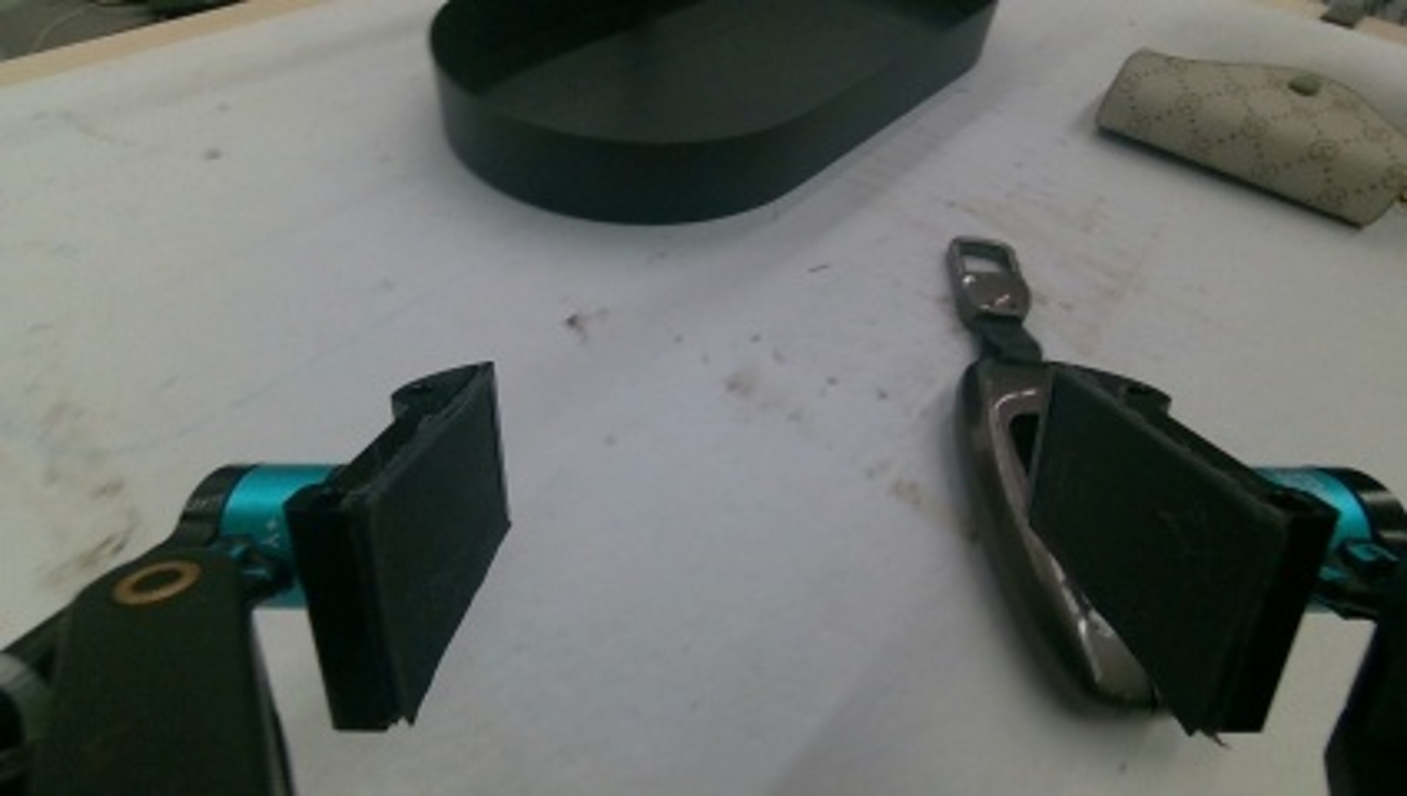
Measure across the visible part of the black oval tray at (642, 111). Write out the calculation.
True span ≈ 18.0 cm
Edge pixels: (443, 111), (904, 111)
Apparent span = 904 - 443 = 461 px
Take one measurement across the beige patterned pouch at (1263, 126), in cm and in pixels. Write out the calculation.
True span ≈ 4.9 cm
Edge pixels: (1244, 178), (1286, 66)
Apparent span = sqrt((1286 - 1244)^2 + (178 - 66)^2) = 120 px
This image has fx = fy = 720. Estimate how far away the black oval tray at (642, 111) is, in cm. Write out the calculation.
Distance from the camera = focal length * true span / apparent span = 720 * 18.0 / 461 = 28.1 cm
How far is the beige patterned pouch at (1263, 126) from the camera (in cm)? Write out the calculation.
Distance from the camera = focal length * true span / apparent span = 720 * 4.9 / 120 = 29.4 cm
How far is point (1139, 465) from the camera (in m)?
0.082
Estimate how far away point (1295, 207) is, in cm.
28.3
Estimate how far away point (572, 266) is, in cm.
22.4
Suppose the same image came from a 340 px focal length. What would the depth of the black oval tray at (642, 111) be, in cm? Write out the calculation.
Distance from the camera = focal length * true span / apparent span = 340 * 18.0 / 461 = 13.3 cm
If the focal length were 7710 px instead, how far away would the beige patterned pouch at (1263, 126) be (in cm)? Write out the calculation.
Distance from the camera = focal length * true span / apparent span = 7710 * 4.9 / 120 = 314.8 cm
